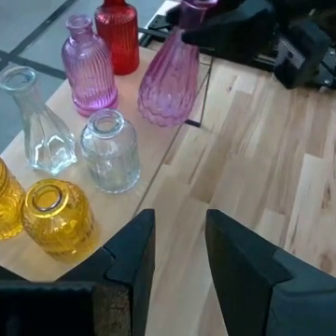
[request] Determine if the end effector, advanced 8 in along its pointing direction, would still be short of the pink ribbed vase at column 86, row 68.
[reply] Yep
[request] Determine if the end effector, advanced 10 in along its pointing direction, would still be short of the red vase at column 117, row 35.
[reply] Yep
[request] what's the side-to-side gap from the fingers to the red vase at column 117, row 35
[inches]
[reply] Looks like 2.6 in to the left.
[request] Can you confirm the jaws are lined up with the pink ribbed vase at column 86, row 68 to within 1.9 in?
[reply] Nope
